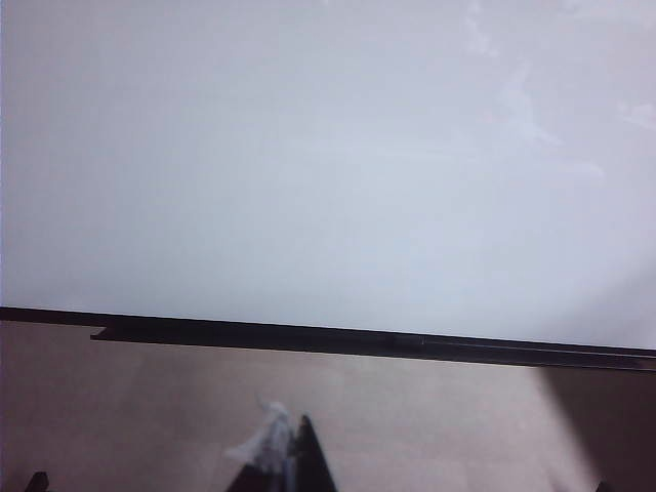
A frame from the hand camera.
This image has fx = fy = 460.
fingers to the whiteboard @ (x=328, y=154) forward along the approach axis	35.2 cm
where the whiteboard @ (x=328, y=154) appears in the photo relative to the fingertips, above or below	above
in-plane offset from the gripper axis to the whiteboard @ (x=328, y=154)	0.2 cm to the left, 5.3 cm down
